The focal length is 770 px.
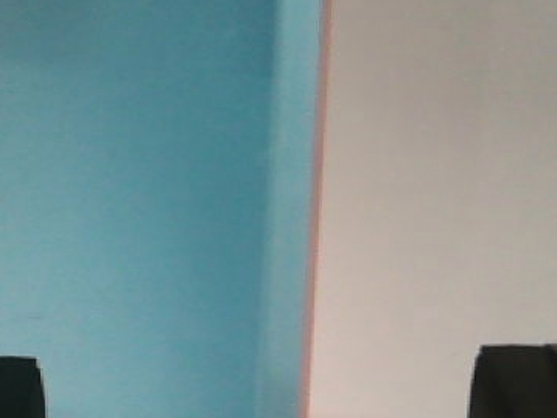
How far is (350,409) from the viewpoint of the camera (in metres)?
0.235

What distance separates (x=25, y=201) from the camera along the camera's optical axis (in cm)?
21.0

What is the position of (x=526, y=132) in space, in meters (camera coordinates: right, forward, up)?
(0.069, 0.214, 0.021)

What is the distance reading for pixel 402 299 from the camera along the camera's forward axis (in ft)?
0.744

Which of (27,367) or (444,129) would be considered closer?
(27,367)

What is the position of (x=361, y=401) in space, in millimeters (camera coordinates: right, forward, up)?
(25, 235, -58)

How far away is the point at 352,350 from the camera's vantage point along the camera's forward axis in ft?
0.759

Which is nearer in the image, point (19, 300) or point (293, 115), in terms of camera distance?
point (293, 115)

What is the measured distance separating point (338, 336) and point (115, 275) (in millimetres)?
68

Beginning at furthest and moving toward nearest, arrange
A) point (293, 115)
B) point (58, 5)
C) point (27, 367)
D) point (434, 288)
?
point (434, 288)
point (58, 5)
point (293, 115)
point (27, 367)

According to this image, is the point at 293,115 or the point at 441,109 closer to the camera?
the point at 293,115

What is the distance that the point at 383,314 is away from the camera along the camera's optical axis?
0.228 metres

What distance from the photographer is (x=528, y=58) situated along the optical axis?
21.0cm

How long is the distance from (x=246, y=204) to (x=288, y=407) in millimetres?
75

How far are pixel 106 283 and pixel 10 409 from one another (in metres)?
0.115

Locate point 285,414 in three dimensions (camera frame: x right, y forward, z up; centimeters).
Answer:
(0.1, 14.9, -4.0)

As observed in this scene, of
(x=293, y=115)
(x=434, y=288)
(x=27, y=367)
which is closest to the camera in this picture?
(x=27, y=367)

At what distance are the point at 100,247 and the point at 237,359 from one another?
0.168ft

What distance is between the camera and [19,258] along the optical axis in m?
0.212

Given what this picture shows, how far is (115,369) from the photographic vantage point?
215 millimetres

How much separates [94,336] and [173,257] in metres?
0.033

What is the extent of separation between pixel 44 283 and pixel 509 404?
14.8 cm

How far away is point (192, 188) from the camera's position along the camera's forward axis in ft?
0.686
